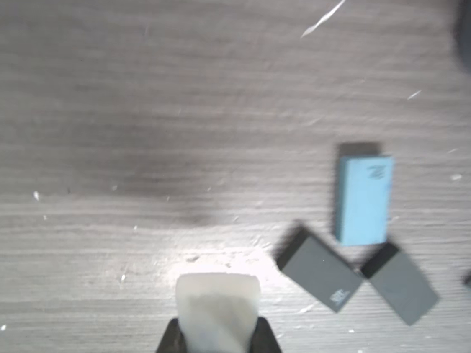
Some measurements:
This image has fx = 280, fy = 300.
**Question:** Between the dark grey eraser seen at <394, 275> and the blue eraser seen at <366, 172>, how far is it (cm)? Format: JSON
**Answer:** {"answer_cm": 6.0}

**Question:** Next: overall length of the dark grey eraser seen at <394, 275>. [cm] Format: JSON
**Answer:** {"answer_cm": 4.6}

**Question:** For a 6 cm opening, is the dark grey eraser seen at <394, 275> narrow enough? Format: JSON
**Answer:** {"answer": true}

